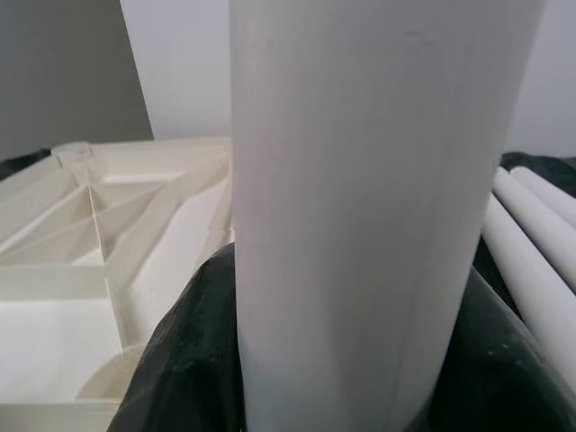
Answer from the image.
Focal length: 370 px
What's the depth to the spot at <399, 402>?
5.7 centimetres.

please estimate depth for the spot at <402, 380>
5.6 centimetres.

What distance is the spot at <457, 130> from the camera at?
5.0 centimetres.

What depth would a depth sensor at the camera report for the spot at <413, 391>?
5.7 centimetres.

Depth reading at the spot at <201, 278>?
6.8 centimetres.

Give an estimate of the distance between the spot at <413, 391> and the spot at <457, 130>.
4.0 centimetres.

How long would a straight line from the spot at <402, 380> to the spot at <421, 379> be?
0.4 centimetres.

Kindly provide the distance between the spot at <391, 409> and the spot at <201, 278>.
3.9 centimetres.

